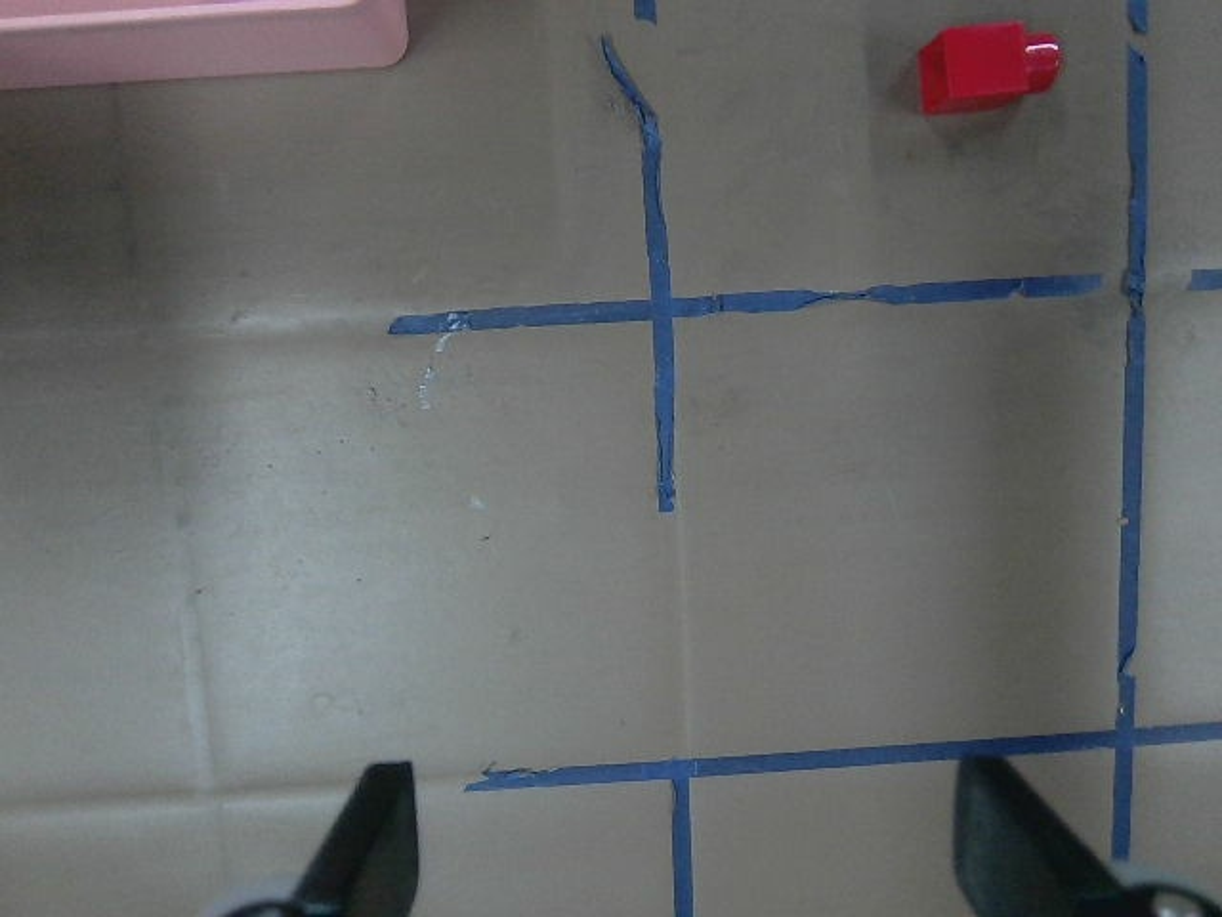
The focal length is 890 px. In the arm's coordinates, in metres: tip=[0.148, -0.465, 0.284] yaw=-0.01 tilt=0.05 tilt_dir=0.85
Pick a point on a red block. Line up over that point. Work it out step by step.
Red block: pixel (982, 67)
Spot straight below the gripper: (624, 540)
Gap right in the picture: about 0.161 m
Gap up in the picture: about 0.214 m
Picture right, in the arm's axes = (cos(yaw), sin(yaw)) = (cos(-0.01), sin(-0.01)) = (1.000, -0.010)
Picture up, in the arm's axes = (-sin(yaw), cos(yaw)) = (0.010, 1.000)
Move = gap right * picture right + gap up * picture up = 0.161 * (1.000, -0.010) + 0.214 * (0.010, 1.000) = (0.163, 0.212) m
New position = tip + move = (0.148, -0.465) + (0.163, 0.212) = (0.311, -0.253) m
Length of the move = sqrt(0.163^2 + 0.212^2) = 0.267 m
Lined up to begin with (within 0.02 m)? 0.267 >= 0.02, so no
